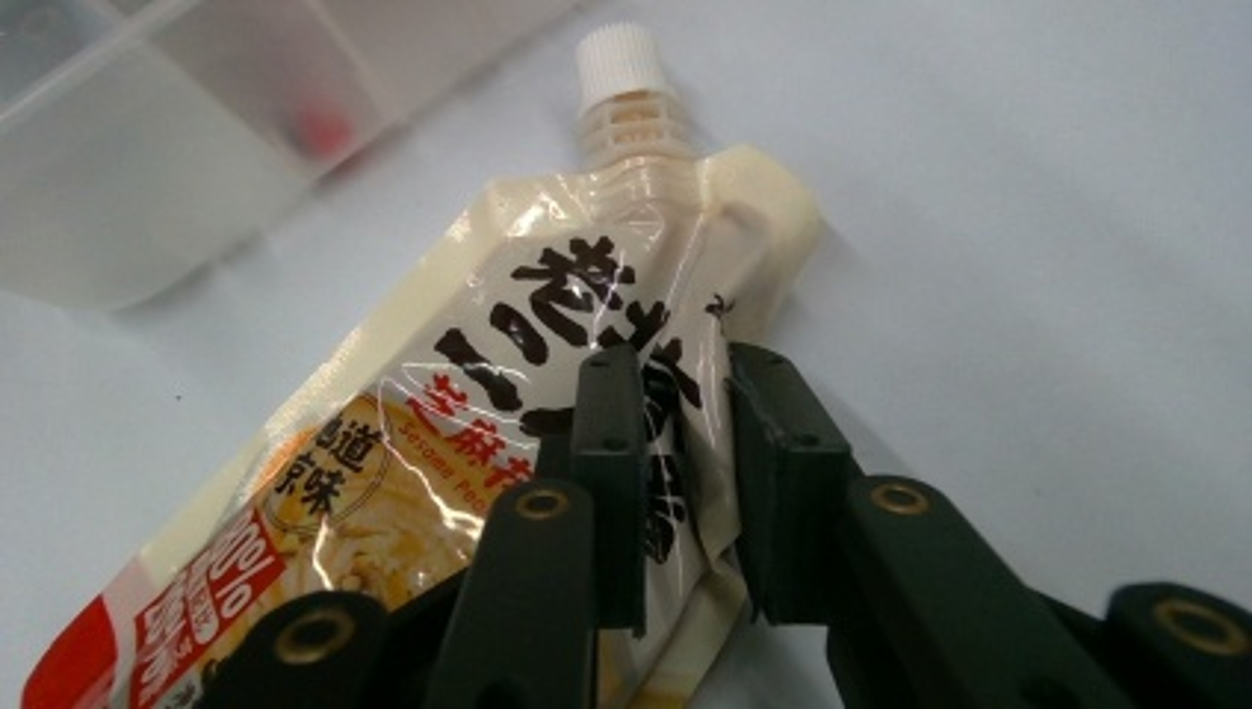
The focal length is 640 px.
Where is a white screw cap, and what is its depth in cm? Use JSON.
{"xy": [618, 57], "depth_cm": 12.2}
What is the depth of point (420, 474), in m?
0.102
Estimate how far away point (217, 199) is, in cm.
12.6
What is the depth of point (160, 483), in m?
0.127
